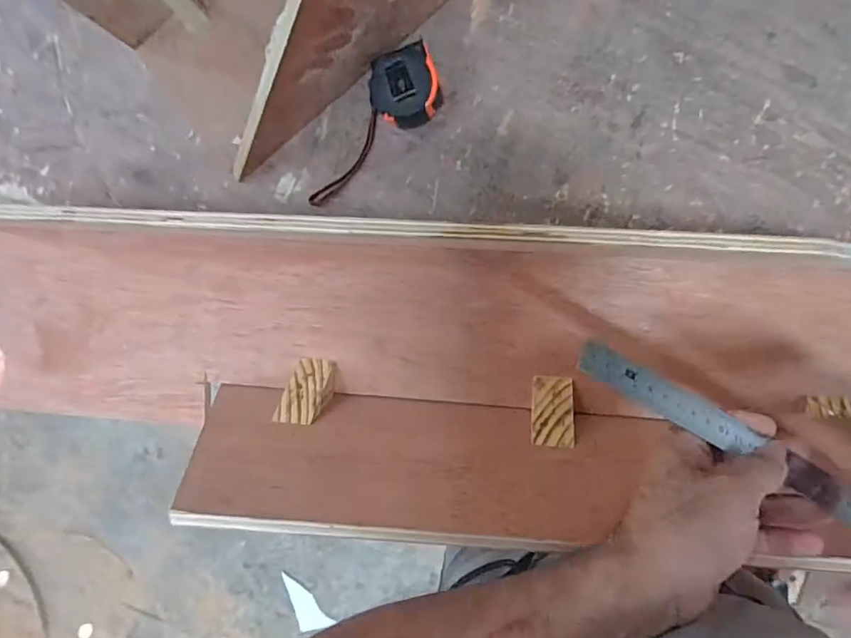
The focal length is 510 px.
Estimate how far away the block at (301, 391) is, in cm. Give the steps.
Endpoints: (321, 358), (293, 424)
Actual size ≈ 7.2 cm
Size in the image = sqrt((321 - 293)^2 + (424 - 358)^2) = 72 px
Depth = focal length * actual size / size in the image = 510 * 7.2 / 72 = 51.0 cm
